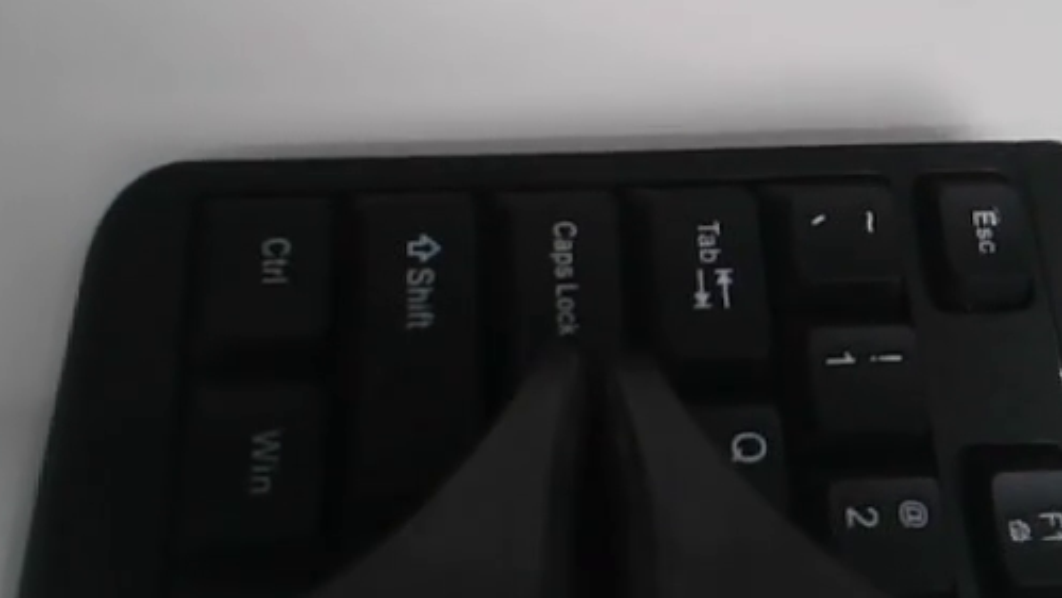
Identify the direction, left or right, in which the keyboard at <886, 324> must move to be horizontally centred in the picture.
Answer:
left
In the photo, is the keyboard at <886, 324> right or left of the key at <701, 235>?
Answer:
right
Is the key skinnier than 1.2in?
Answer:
yes
